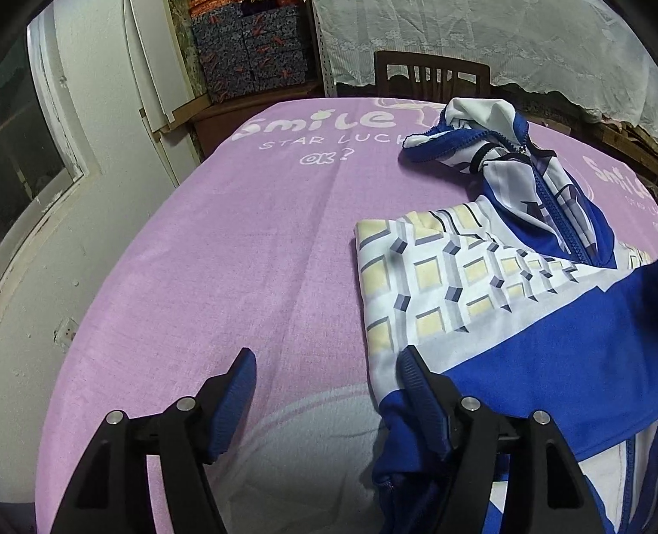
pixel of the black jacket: not in frame
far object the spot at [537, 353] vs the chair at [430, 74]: the chair at [430, 74]
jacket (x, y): [491, 301]
